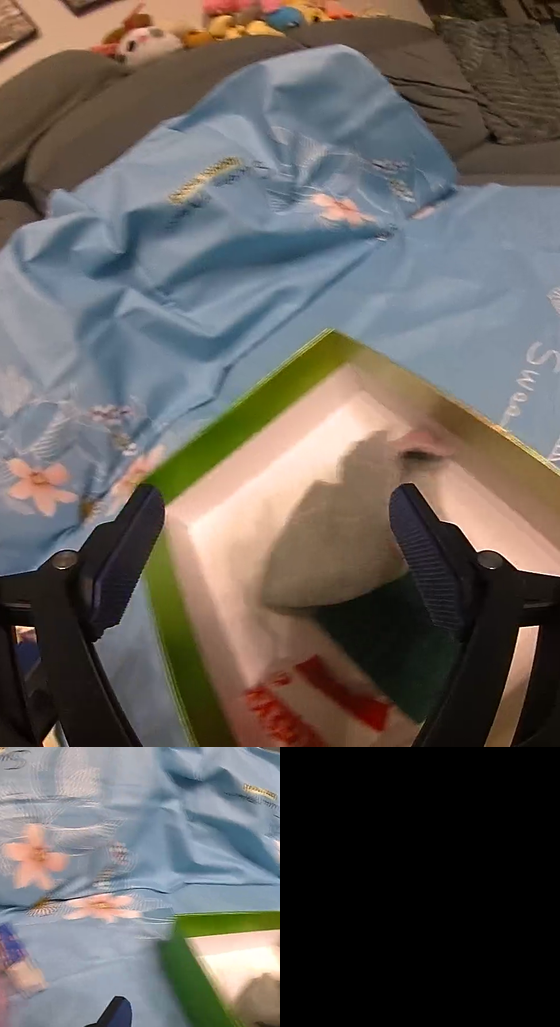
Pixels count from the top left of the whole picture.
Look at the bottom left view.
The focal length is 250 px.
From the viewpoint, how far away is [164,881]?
49.0cm

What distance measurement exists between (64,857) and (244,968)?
29.5 centimetres

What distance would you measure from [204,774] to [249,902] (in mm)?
271

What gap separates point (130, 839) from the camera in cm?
40.0

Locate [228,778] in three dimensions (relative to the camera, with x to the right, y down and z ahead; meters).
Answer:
(0.150, -0.214, 0.424)

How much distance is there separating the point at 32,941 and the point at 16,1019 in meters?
0.108

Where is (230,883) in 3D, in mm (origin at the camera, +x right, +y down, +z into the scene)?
(193, -10, 516)

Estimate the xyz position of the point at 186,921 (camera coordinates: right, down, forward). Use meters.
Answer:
(0.051, 0.038, 0.266)

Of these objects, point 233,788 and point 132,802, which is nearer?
point 132,802

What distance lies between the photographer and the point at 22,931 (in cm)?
31.1

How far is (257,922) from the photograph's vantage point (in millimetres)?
301

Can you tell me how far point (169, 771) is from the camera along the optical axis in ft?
1.425

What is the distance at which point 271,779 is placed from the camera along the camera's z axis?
49.5 cm

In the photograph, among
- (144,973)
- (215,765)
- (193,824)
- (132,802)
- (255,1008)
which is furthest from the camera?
(193,824)

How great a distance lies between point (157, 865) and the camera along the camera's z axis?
0.482 metres

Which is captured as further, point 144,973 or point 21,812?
point 21,812

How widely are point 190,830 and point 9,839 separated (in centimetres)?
32.3

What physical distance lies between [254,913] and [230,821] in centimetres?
24.1

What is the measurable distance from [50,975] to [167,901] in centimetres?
24.2

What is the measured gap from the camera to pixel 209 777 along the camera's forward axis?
1.423 feet

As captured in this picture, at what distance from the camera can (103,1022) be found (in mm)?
90

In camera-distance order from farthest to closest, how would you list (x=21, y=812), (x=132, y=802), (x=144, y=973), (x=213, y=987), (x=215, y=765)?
1. (x=215, y=765)
2. (x=132, y=802)
3. (x=21, y=812)
4. (x=144, y=973)
5. (x=213, y=987)

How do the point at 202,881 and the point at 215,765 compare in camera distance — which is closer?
the point at 215,765
